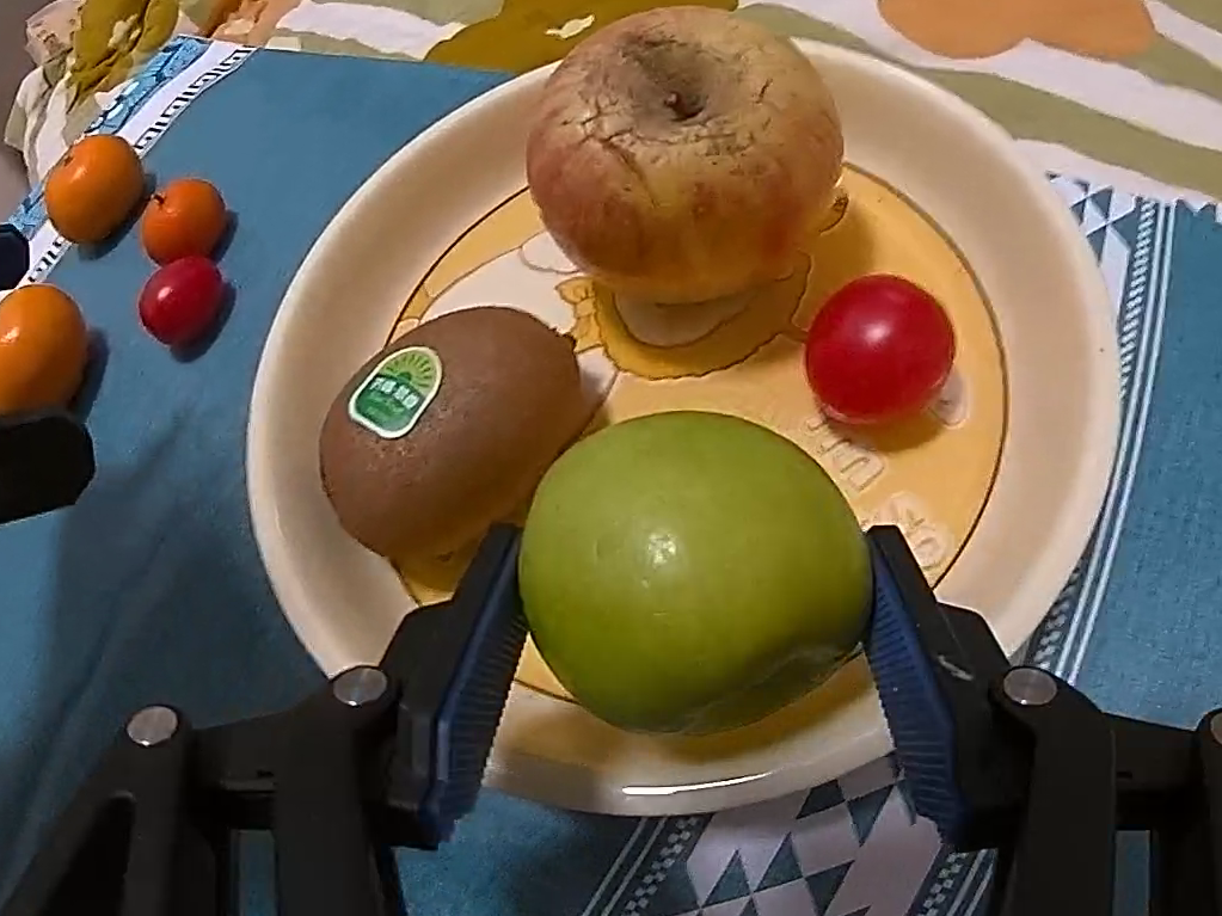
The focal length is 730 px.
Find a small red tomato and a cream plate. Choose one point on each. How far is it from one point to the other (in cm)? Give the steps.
Small red tomato: at (877, 350), depth ≈ 14.6 cm
Cream plate: at (1058, 211), depth ≈ 15.1 cm
Difference in the image plane ≈ 5.7 cm
Depth difference = 15.1 - 14.6 = 0.5 cm
Distance = √(difference in the image plane² + depth difference²) = √(5.7² + 0.5²) = 5.7 cm
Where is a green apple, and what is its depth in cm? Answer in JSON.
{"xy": [693, 570], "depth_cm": 9.3}
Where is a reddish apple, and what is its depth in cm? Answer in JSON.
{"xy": [687, 159], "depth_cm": 13.8}
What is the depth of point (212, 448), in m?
0.197
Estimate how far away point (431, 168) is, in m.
0.202
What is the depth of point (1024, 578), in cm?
11.4
